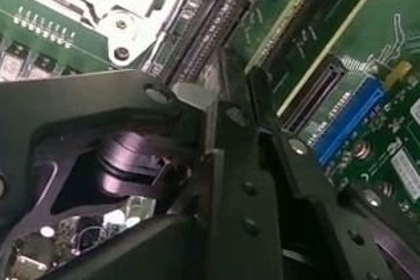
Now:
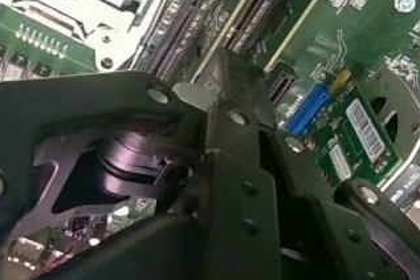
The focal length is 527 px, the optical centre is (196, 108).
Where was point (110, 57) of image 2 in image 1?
[126, 47]
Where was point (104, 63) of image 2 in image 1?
[117, 53]
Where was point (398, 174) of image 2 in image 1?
out of view
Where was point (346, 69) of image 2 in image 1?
[404, 61]
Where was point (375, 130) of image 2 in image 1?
out of view
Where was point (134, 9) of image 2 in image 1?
out of view
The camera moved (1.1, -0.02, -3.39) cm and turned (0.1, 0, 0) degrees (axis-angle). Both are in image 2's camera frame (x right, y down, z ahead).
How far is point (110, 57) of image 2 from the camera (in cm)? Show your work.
Match in image 1: (126, 47)
Lens distortion: small
Without the rotation = (126, 47) rotated by (-0.1, 0, 0) degrees = (126, 48)
Parallax in x = 126 − 110 = 16 px
Pixels from centre = 126 − 196 = -70 px
Depth = (focal length × move right − pixels from centre × move ahead) / parallax = (527 × 1.1 − (-70) × (-3.39)) / 16 = (579.7 − 237.3) / 16 = 342.4 / 16 = 21.4 cm
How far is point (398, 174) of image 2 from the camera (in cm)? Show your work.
Match in image 1: out of view, so can't triangulate
Depth ≈ 16.6 cm
